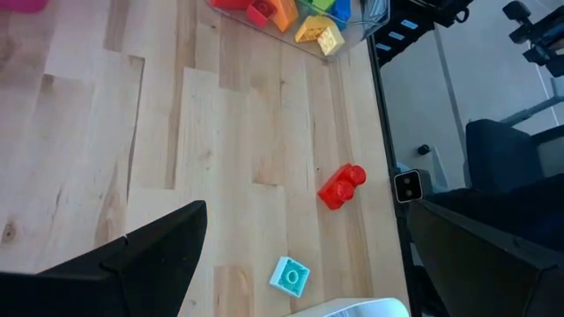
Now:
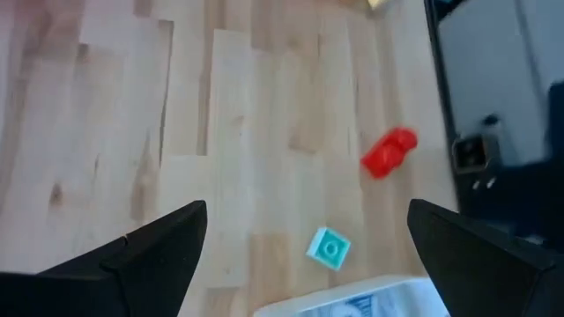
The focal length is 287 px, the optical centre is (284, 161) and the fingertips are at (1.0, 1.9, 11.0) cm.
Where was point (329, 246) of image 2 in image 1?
[291, 275]
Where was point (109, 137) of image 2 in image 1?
[73, 170]
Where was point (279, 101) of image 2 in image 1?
[245, 138]
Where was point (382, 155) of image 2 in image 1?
[336, 188]
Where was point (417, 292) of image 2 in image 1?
[368, 314]
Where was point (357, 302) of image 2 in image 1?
out of view
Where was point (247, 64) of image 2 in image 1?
[215, 102]
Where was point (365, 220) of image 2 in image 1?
[322, 249]
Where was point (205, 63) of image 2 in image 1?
[175, 99]
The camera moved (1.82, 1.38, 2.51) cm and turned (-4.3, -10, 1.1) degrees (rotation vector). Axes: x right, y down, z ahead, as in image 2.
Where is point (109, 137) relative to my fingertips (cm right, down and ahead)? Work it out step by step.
Same point in image 1: (73, 170)
Lens distortion: small
Corrected for the turn = (73, 170) rotated by (4.3, 10, -1.1) degrees = (142, 152)
Parallax in x = 142 - 109 = 33 px
Pixels from centre = 142 - 284 = -142 px
Depth = (focal length * move right - pixels from centre * move ahead) / parallax = (287 * 1.82 - (-142) * 2.51) / 33 = (522.34 - (-356.42)) / 33 = 878.76 / 33 = 26.6 cm
Right of the camera ≈ -16.4 cm
Down from the camera ≈ -2.2 cm
Offset = (right, down, depth) - fingertips = (-16.4, -2.2, 26.6) - (1.0, 1.9, 11.0) = (-17.4, -4.1, 15.6) cm
If I closed now, would that point be between the fingertips? no
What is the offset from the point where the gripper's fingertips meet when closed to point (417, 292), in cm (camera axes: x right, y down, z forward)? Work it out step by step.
Same point in image 1: (368, 314)
Lens distortion: small
Corrected for the turn = (368, 314) rotated by (4.3, 10, -1.1) degrees = (424, 295)
Parallax in x = 424 - 417 = 7 px, too small to triangulate
Depth by eye ≈ 28.6 cm
Right of the camera ≈ 13.4 cm
Down from the camera ≈ 13.3 cm
Offset = (right, down, depth) - fingertips = (13.4, 13.3, 28.6) - (1.0, 1.9, 11.0) = (12.4, 11.4, 17.6) cm
If I closed now, would that point be between the fingertips? no
